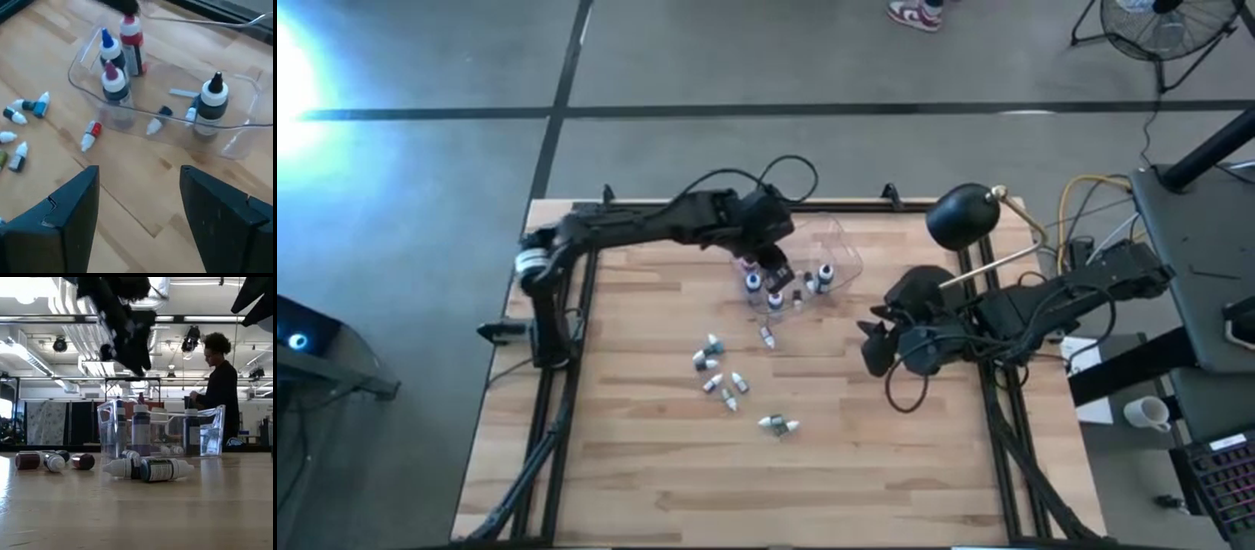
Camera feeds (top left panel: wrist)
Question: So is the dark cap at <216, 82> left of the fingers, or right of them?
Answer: Right, I think.

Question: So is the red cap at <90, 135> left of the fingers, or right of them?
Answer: Left, I think.

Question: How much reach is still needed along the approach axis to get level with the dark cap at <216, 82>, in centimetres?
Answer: Looks like 17.1 cm.

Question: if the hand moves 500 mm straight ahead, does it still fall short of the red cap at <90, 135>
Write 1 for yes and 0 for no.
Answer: 0

